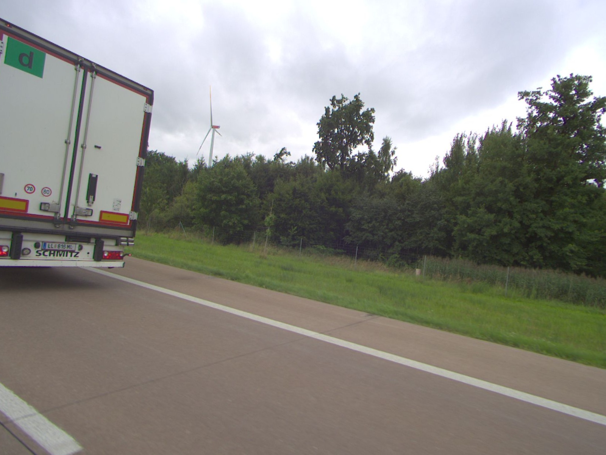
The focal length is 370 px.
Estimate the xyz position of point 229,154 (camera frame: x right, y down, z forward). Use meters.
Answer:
(-12.14, -11.58, 62.74)

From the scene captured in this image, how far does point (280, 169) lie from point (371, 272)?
4523 centimetres

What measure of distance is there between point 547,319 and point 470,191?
21167 millimetres

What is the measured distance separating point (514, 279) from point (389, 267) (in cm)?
1073

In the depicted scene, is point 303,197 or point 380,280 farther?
point 303,197

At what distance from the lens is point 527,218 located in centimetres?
2892

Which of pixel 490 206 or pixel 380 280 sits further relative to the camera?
pixel 490 206

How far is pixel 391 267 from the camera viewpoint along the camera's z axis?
34.3m

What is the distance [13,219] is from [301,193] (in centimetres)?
3476

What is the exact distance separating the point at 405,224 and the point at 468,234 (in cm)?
913

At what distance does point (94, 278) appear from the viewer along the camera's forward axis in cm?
834

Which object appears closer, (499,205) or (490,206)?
(499,205)

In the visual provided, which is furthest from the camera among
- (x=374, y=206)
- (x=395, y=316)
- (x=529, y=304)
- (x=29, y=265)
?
(x=374, y=206)

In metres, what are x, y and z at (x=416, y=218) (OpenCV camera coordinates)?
(10.76, -0.77, 34.99)

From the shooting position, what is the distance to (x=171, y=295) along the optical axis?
753 cm

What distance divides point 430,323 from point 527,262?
25830 mm

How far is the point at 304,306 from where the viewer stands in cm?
830

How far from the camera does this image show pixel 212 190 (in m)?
41.9

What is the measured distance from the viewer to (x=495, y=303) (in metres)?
17.8

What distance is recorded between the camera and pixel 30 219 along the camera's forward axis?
5.21 metres

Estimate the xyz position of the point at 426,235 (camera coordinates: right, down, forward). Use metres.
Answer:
(11.74, 0.70, 34.97)

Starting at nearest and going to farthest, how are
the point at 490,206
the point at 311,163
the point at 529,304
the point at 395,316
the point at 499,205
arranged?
the point at 395,316
the point at 529,304
the point at 499,205
the point at 490,206
the point at 311,163

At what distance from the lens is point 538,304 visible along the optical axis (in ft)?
64.3
